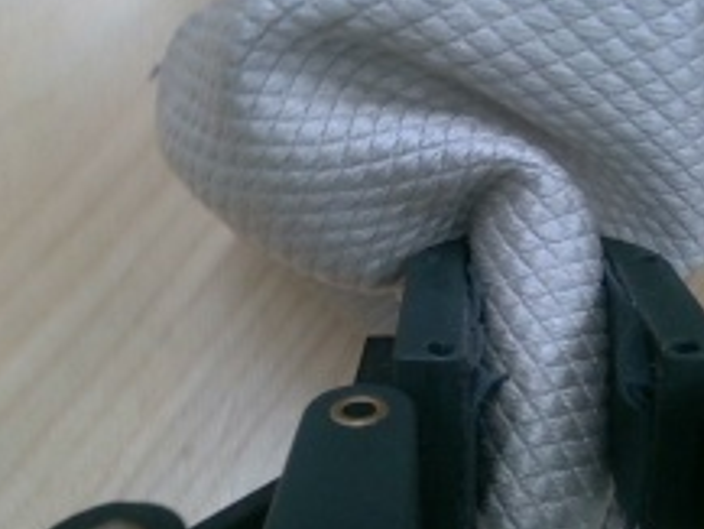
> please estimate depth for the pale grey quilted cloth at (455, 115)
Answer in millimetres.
81 millimetres.
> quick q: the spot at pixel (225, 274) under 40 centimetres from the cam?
Yes.
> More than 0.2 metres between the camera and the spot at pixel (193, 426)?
No.
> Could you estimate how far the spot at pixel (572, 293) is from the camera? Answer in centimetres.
7.8 centimetres.
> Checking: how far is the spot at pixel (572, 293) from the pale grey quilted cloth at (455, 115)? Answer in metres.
0.025 metres.
